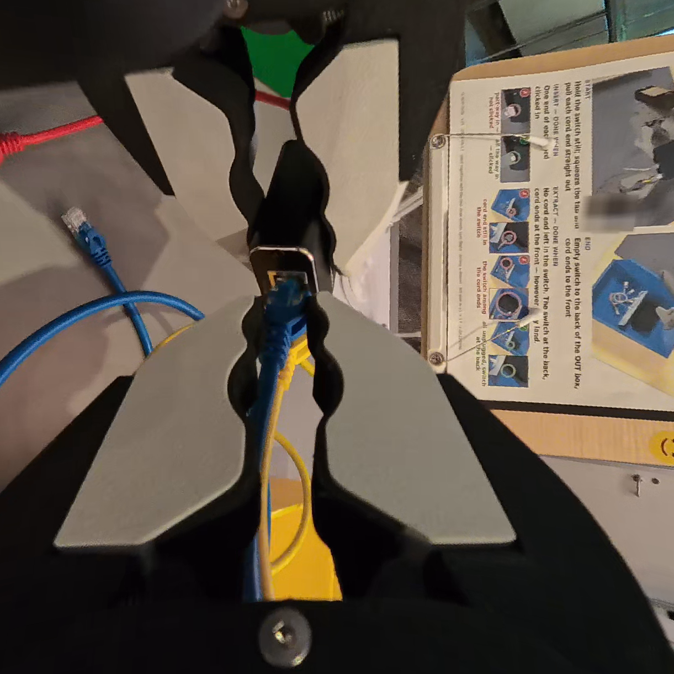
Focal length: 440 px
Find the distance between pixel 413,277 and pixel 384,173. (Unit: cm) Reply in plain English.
Pixel 413,277 and pixel 384,173 are 235 cm apart.
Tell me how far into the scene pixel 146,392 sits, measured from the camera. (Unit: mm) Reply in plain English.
The z-distance from the camera to pixel 146,392 is 88 mm.
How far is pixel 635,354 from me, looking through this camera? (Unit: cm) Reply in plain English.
The depth of pixel 635,354 is 38 cm.
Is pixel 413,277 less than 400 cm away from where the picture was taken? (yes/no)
Yes.
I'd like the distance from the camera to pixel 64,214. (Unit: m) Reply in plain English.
Looking through the camera, pixel 64,214 is about 0.26 m away.
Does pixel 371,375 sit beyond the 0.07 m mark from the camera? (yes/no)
Yes.
